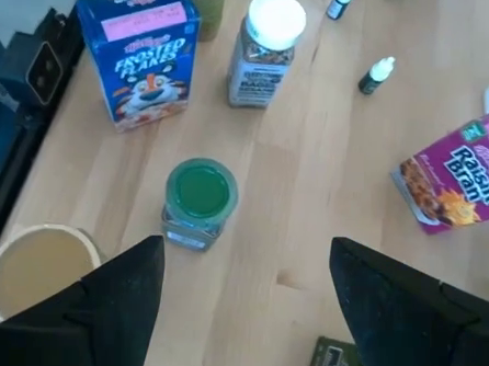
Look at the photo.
Imagine looking back at the camera from the far side of the scene. Would the tan disc be on your left or right compared to the green-lidded jar at (x=196, y=199)?
A) right B) left
A
Which direction, left or right, is a sideways-moving arm going if it passes over the tan disc before the white-lidded spice jar at (x=265, y=46)?
A) right B) left
A
Pulling the pink Raisin Bran box at (x=482, y=167) to centre it in the picture: is the trailing edge its left or right side?
A) right B) left
A
To drop the pink Raisin Bran box at (x=482, y=167) out of the shot soonest, which way should the camera pan, left or right?
A) right B) left
B
With y measured downward from the top of the image, whose center has the higher y number, the tan disc or the green-lidded jar at (x=196, y=199)?
A) the tan disc B) the green-lidded jar
A
